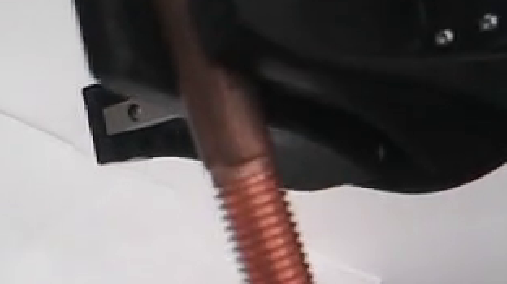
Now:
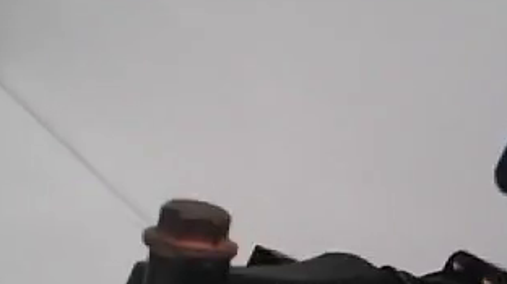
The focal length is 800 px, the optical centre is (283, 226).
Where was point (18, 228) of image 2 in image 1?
out of view
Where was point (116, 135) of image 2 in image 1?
out of view
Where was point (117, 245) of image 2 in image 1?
[3, 152]
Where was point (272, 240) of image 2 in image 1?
hidden
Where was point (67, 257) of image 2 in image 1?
out of view
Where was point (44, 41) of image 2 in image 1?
out of view
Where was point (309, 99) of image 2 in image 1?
out of view
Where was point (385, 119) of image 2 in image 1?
out of view
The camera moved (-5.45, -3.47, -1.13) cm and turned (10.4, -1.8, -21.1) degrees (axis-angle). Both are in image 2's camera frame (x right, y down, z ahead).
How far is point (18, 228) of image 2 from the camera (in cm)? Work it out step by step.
Same point in image 1: out of view, so can't triangulate
Depth ≈ 63.2 cm
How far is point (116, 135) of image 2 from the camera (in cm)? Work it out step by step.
Same point in image 1: out of view, so can't triangulate
Depth ≈ 73.1 cm
